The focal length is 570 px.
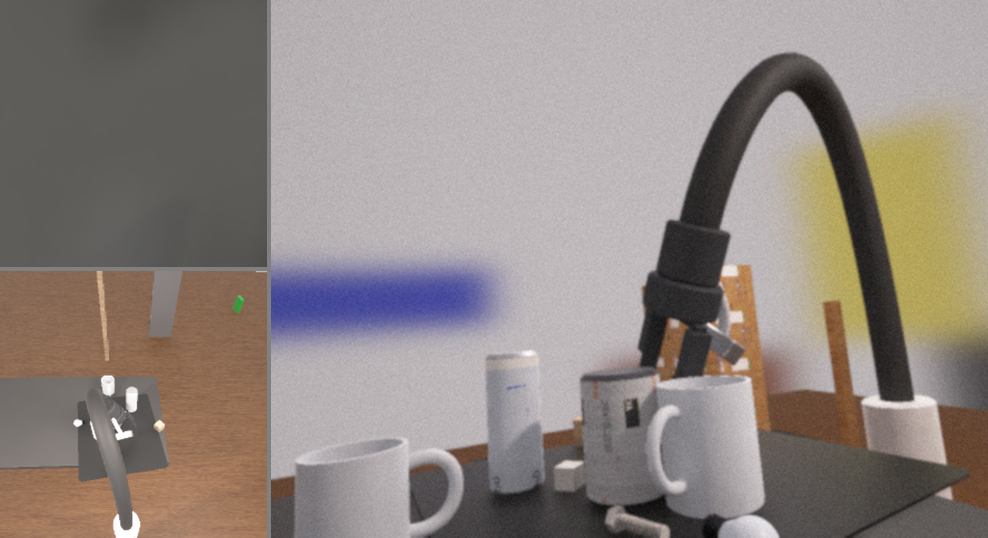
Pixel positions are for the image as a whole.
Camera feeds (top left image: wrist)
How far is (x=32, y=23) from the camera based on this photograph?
0.421 ft

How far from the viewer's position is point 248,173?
13.4 cm

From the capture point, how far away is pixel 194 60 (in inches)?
4.87

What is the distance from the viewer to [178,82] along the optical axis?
127 millimetres

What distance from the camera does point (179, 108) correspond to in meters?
0.130

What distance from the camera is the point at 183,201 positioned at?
143 mm
